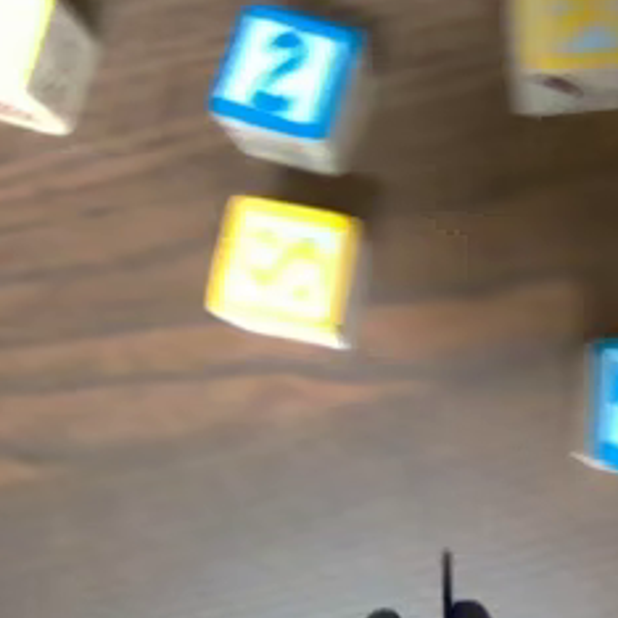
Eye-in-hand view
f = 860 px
If you cropped rows off the top of the photo one at a time, which of the yellow cube at <587, 22> or the yellow-faced cube at <289, 254> would disappear first? the yellow cube
To slide the yellow cube at <587, 22> away from the yellow-faced cube at <289, 254>, which way do I push it, right or left, from the camera's view? right
Is it wrong to say that the yellow cube at <587, 22> sits left of the yellow-faced cube at <289, 254> from the camera's point of view? yes
Picture a shutter sliding down over the image from the top. Which gets covered first: the yellow cube at <587, 22> or the yellow-faced cube at <289, 254>? the yellow cube
